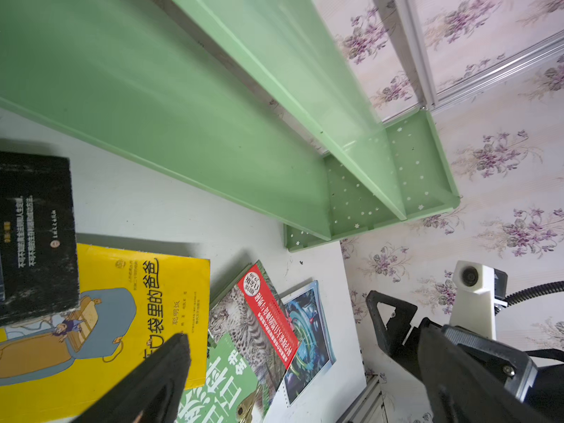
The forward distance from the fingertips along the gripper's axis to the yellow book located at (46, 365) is 0.067 m.
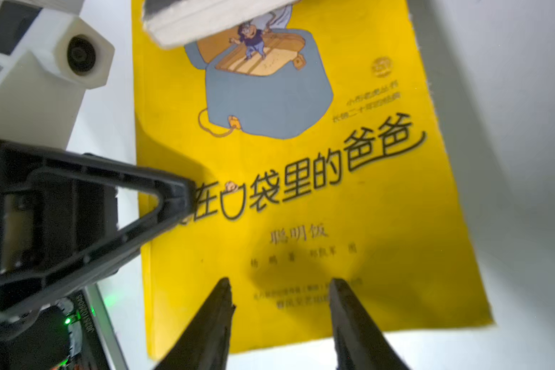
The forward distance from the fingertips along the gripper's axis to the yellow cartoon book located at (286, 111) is 0.045 m.
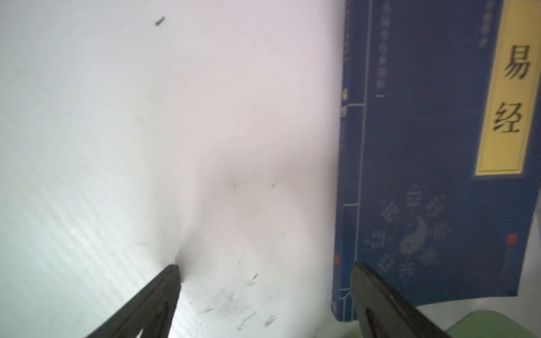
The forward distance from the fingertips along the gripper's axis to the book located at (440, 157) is 0.037 m.
